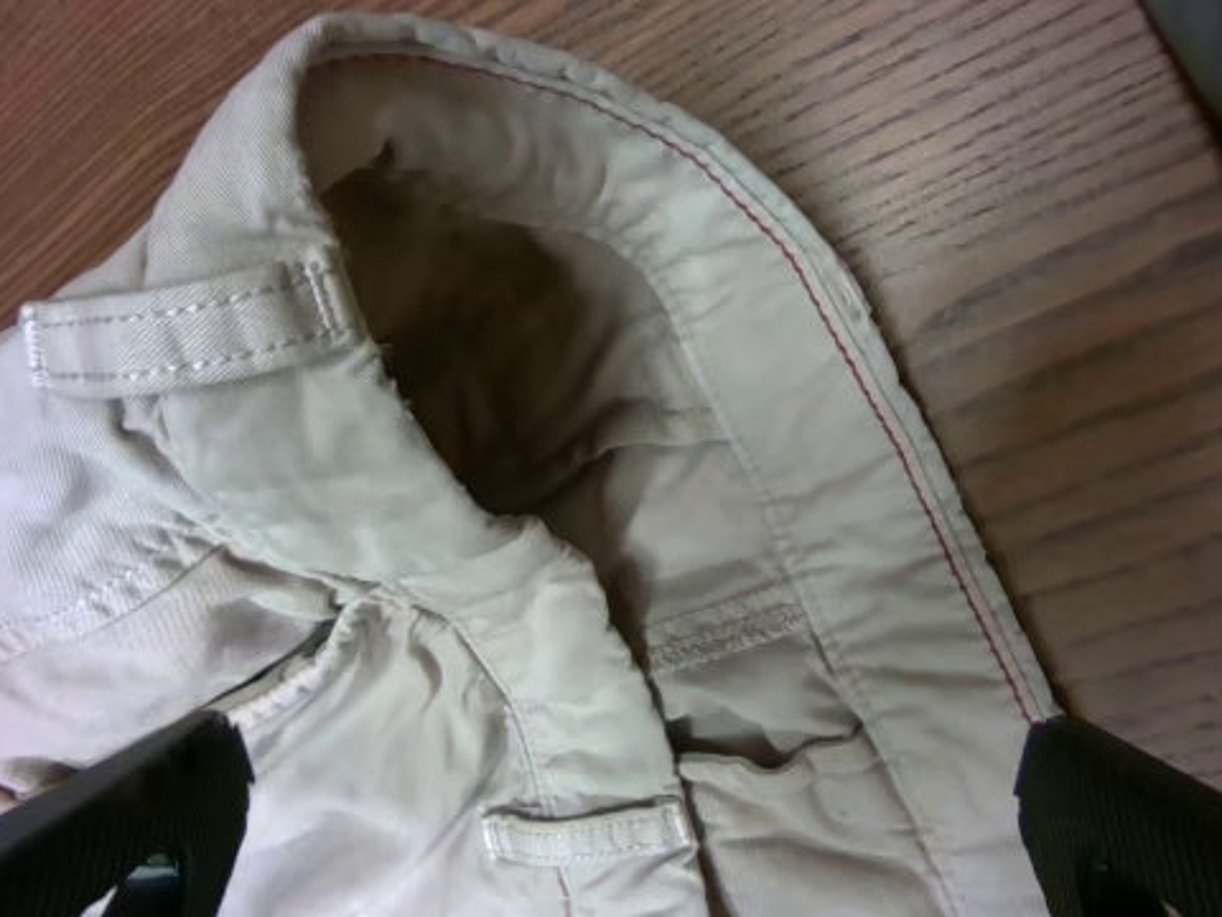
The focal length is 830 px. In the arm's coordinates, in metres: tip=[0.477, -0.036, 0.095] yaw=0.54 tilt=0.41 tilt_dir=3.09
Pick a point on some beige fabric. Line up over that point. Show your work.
Beige fabric: at (653, 574)
Going straight down, the gripper lands at: (772, 545)
Gap right in the picture ≈ -0.024 m
Gap up in the picture ≈ -0.008 m
Picture right, in the arm's axes = (cos(yaw), sin(yaw)) = (cos(0.54), sin(0.54)) = (0.858, 0.514)
Picture up, in the arm's axes = (-sin(yaw), cos(yaw)) = (-0.514, 0.858)
Move = gap right × picture right + gap up × picture up = -0.024 × (0.858, 0.514) + (-0.008) × (-0.514, 0.858) = (-0.016, -0.019) m
New position = tip + move = (0.477, -0.036) + (-0.016, -0.019) = (0.461, -0.055) m
Distance to move = √((-0.016)² + (-0.019)²) = 0.025 m
Already lined up (within 0.02 m)? 0.025 ≥ 0.02, so no
